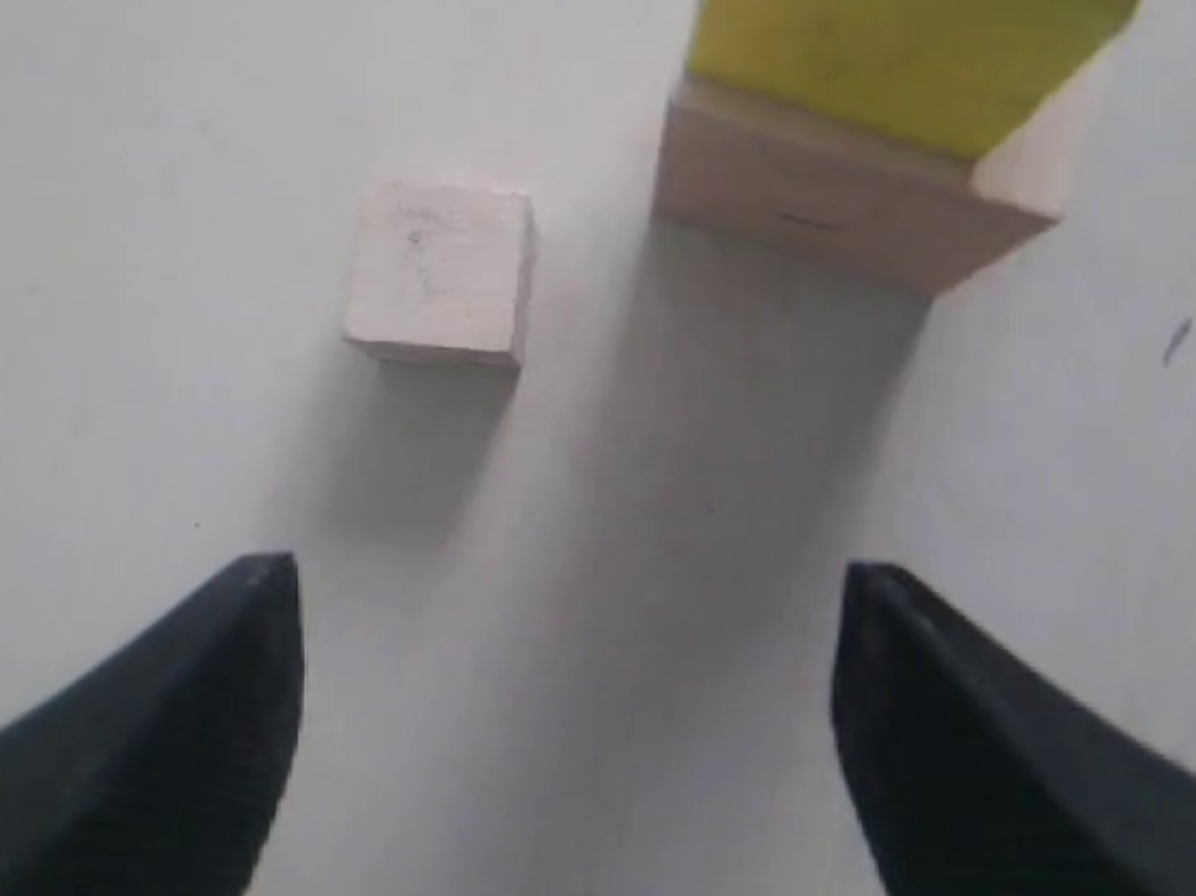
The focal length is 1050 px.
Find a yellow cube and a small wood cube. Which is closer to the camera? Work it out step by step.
Yellow cube: pixel (912, 28), depth: about 16.5 cm
Small wood cube: pixel (440, 279), depth: about 24.7 cm
Depths: 16.5 < 24.7
Closer: yellow cube
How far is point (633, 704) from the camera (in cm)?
26.7
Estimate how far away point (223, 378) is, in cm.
28.6
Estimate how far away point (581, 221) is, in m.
0.288
